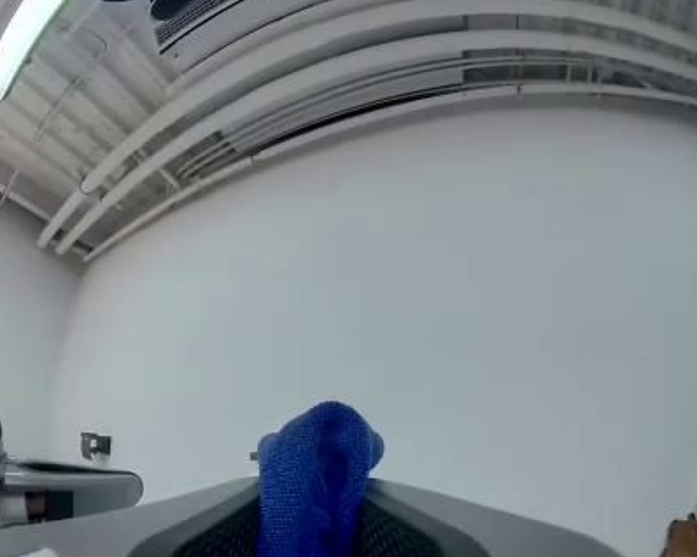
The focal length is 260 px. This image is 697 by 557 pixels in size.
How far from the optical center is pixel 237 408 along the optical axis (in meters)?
0.790

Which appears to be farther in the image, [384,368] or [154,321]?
[154,321]

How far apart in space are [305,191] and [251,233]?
327 millimetres

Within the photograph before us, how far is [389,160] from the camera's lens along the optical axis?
1.223 m

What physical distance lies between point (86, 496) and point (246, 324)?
92.0 cm

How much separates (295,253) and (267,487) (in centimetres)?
104.6

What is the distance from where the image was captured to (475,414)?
2.013 ft

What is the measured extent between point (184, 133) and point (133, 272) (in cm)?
94.2

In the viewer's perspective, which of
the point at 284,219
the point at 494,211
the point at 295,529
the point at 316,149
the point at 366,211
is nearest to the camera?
the point at 295,529

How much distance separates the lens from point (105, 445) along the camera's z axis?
816mm

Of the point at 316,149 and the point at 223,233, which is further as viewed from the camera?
the point at 316,149

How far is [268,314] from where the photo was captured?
0.959 metres

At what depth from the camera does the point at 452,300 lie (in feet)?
2.633

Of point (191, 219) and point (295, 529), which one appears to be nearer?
point (295, 529)

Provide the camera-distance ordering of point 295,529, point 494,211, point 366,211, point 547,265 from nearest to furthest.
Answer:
point 295,529 → point 547,265 → point 494,211 → point 366,211

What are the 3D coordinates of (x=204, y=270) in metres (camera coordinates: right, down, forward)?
(-0.711, -0.063, 1.210)

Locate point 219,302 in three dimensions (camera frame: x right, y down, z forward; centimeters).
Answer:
(-55.9, 8.7, 106.9)

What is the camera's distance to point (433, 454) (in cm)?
58.5

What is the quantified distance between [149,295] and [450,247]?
5.023ft

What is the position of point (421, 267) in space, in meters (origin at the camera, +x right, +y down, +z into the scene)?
(0.242, -0.042, 0.892)

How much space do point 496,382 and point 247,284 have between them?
96.8cm

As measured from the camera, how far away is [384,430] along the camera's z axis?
65.0 cm

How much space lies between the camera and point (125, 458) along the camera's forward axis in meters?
0.786
